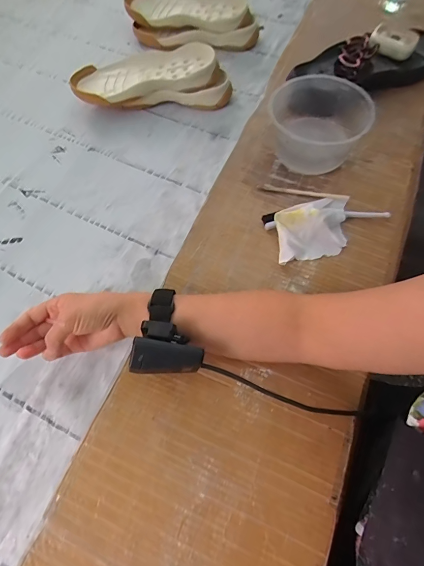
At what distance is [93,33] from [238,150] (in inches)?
18.99

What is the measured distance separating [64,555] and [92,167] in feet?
1.685

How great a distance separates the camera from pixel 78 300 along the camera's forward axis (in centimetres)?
36.4

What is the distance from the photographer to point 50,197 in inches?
21.24

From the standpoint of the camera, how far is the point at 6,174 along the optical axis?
1.839ft

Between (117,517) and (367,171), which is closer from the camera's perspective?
(117,517)

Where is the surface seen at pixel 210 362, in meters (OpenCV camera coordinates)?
(-0.001, 0.091, 0.396)

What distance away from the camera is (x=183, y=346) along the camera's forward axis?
33.6 cm

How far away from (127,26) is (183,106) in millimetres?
280

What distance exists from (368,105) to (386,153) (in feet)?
0.292

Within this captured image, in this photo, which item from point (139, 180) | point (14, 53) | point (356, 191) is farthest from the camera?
point (14, 53)

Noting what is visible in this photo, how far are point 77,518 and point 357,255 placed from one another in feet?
1.406

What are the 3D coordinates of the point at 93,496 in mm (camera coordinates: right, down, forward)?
(-116, 209, 336)

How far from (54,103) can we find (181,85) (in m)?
0.244

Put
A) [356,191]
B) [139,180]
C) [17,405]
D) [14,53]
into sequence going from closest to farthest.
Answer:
[17,405] < [356,191] < [139,180] < [14,53]

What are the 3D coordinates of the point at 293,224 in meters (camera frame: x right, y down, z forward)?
(0.107, -0.077, 0.452)

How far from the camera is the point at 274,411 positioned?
0.366 metres

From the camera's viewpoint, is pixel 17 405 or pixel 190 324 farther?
pixel 17 405

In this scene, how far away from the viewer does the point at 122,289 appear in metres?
0.467

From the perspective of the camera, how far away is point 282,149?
0.481m

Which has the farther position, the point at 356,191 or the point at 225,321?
the point at 356,191

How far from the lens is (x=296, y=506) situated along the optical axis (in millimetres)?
331

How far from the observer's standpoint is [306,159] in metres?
0.480
